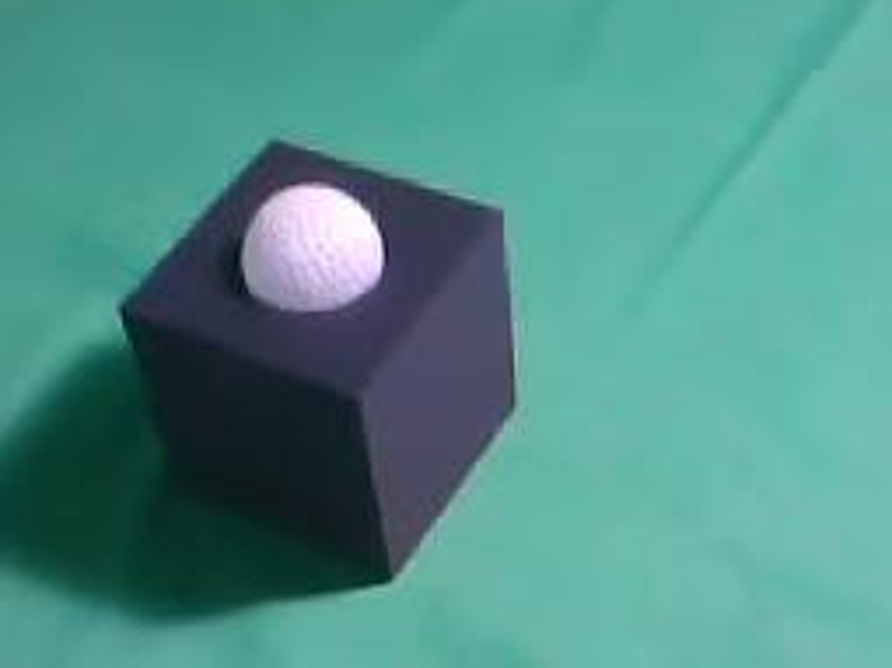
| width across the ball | 1.5 inches |
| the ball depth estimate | 18.3 inches |
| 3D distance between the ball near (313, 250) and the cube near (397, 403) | 1.9 inches |
